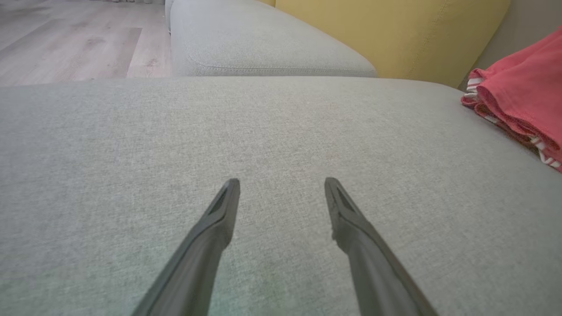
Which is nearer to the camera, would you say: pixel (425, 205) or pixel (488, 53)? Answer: Pixel (425, 205).
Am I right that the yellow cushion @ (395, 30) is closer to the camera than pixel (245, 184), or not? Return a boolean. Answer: False
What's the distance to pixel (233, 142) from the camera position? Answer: That's 18.2 cm.
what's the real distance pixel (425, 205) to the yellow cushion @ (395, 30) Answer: Approximately 67.3 cm.
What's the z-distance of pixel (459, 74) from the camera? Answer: Close to 68.3 cm.
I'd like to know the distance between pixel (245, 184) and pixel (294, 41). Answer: Somewhere around 56.2 cm.
